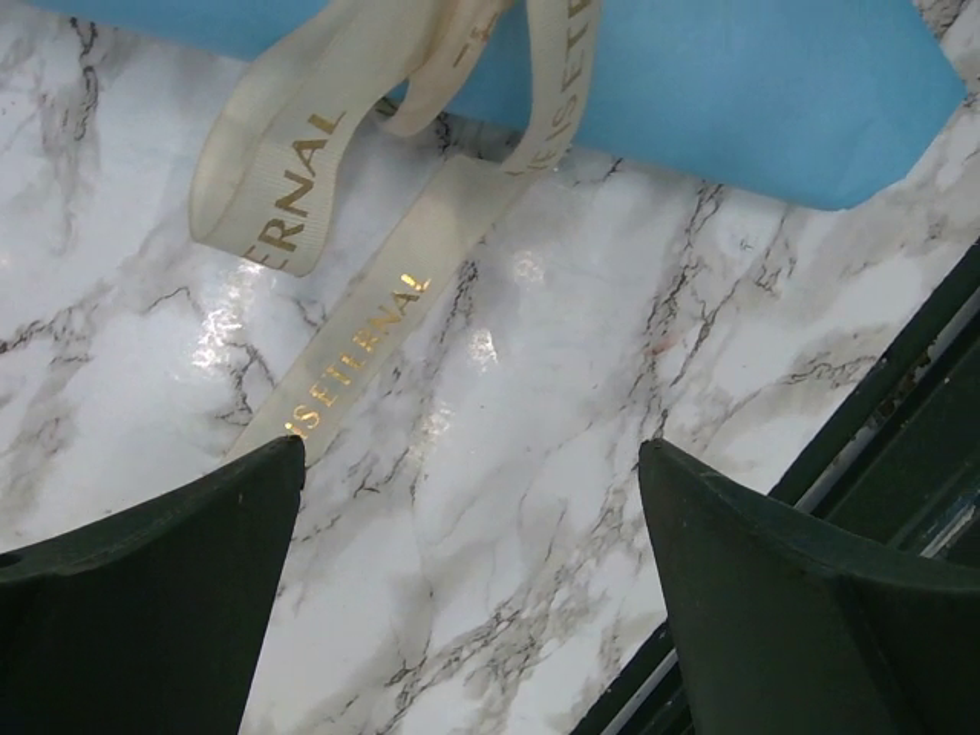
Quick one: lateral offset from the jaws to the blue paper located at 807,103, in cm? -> right by 9.7
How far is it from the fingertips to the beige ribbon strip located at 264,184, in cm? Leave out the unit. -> 7.7
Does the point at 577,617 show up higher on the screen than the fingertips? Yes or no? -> no
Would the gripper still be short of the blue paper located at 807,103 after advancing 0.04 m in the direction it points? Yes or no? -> yes
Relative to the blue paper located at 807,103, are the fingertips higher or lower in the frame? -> lower
